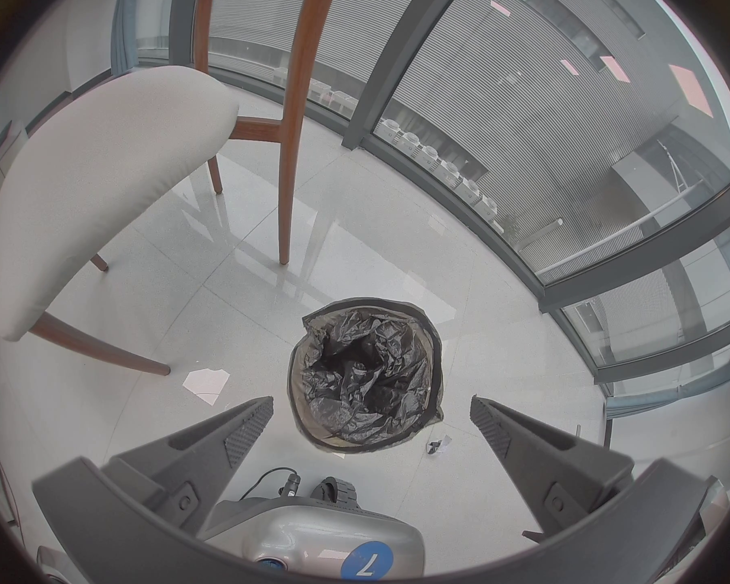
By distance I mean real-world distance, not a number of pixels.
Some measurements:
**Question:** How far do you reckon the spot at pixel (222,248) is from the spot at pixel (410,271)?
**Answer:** about 61.9 cm

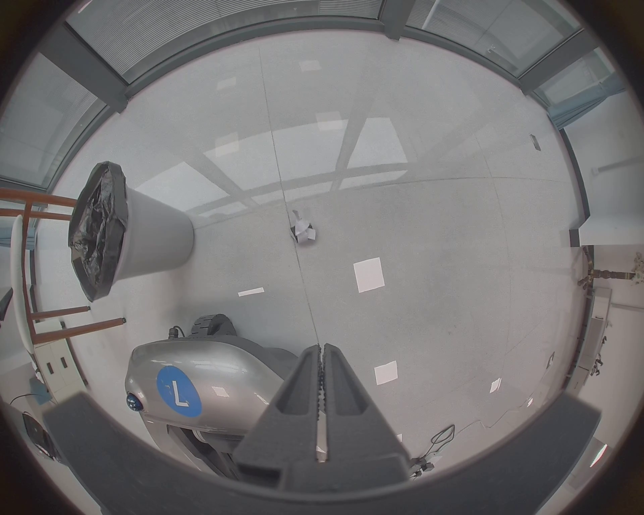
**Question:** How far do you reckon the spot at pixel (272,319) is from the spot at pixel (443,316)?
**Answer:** about 52.2 cm

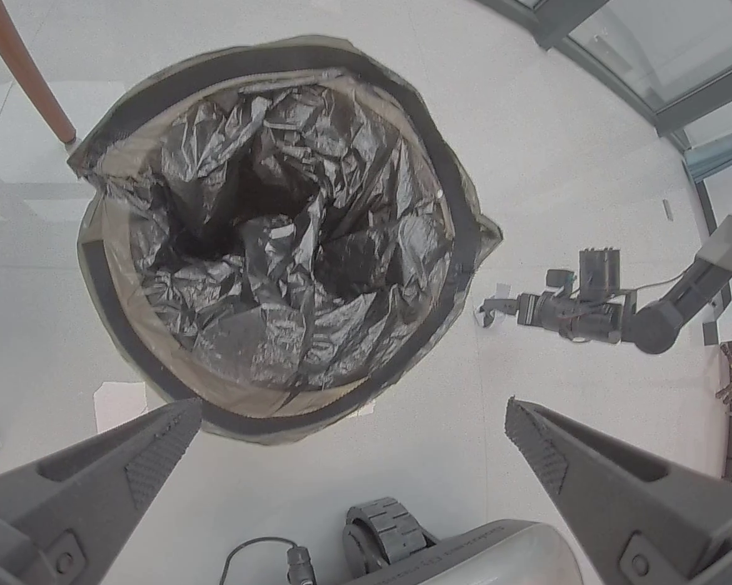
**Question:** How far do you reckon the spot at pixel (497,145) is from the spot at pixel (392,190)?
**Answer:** about 59.9 cm

